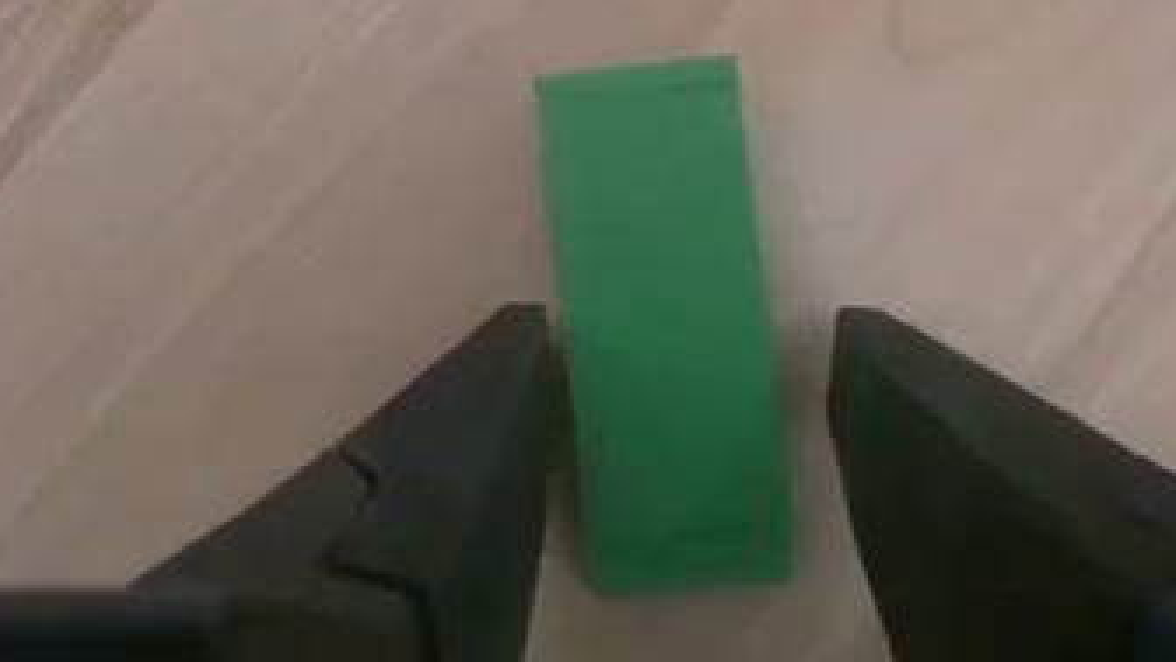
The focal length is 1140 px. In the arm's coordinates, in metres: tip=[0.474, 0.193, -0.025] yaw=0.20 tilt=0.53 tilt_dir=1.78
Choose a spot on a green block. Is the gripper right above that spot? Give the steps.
Green block: at (649, 180)
Going straight down, the gripper lands at: (681, 382)
Error right in the picture ≈ -0.004 m
Error up in the picture ≈ 0.015 m
Picture right, in the arm's axes = (cos(yaw), sin(yaw)) = (cos(0.20), sin(0.20)) = (0.980, 0.199)
Picture up, in the arm's axes = (-sin(yaw), cos(yaw)) = (-0.199, 0.980)
Move = error right · picture right + error up · picture up = -0.004 · (0.980, 0.199) + 0.015 · (-0.199, 0.980) = (-0.007, 0.014) m
Goal = tip + move = (0.474, 0.193) + (-0.007, 0.014) = (0.467, 0.207) m
Length of the move = √((-0.007)² + 0.014²) = 0.016 m
Lined up (within 0.02 m)? 0.016 < 0.02, so yes
